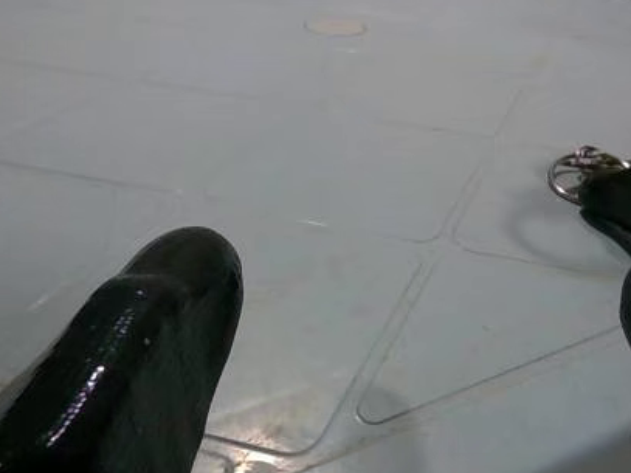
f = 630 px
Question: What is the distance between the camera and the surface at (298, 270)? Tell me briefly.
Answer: Approximately 24.1 centimeters.

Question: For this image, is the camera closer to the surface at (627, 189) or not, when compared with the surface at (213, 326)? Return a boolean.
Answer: False

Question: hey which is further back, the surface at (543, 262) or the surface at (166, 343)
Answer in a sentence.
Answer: The surface at (543, 262) is more distant.

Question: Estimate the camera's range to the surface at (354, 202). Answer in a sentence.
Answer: The camera is 28.3 centimeters from the surface at (354, 202).

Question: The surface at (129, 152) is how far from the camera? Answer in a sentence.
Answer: The depth is 31.9 centimeters.

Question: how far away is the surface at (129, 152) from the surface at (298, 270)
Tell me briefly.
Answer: Estimated: 12.6 centimeters.

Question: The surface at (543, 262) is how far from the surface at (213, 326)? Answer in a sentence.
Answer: That's roughly 18.7 centimeters.

